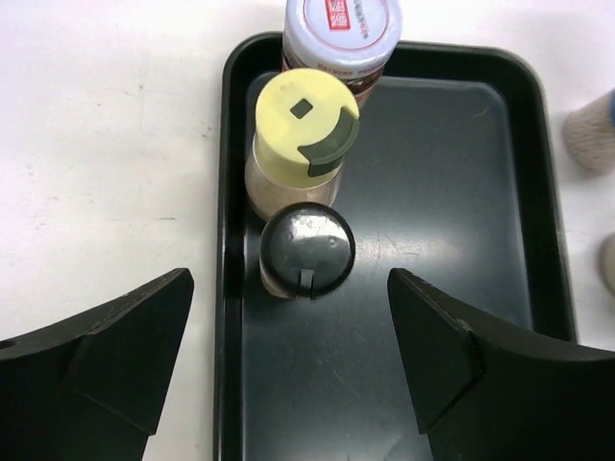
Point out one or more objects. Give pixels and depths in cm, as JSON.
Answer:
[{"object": "black tray", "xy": [480, 192], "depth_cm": 28.8}]

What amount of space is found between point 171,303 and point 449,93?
275 millimetres

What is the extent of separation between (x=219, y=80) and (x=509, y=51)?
0.803 ft

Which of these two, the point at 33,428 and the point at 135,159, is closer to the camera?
the point at 33,428

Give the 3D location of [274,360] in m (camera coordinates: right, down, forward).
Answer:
(-0.017, 0.083, 0.248)

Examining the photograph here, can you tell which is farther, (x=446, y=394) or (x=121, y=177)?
(x=121, y=177)

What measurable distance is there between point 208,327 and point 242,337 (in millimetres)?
24

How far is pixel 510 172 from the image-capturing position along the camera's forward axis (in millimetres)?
294

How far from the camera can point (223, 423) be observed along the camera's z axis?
8.58 inches

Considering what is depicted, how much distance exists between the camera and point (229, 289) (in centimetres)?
23.6

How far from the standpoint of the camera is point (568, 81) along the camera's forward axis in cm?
31.7

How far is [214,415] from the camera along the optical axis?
0.712ft

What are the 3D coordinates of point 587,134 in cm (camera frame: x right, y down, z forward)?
(22.1, -7.8, 28.5)

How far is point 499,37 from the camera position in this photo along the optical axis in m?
0.317

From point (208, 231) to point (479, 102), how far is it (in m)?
0.238

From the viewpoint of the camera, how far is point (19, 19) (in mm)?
271

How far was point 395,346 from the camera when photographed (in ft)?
0.850

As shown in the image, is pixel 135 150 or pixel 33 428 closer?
pixel 33 428
